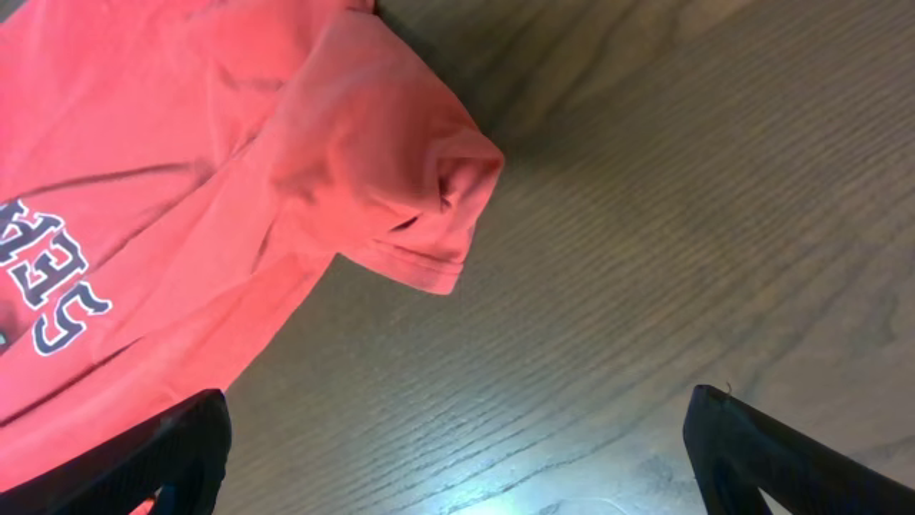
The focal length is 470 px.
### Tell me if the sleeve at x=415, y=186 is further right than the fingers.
No.

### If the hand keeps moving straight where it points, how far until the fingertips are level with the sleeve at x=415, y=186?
Approximately 15.2cm.

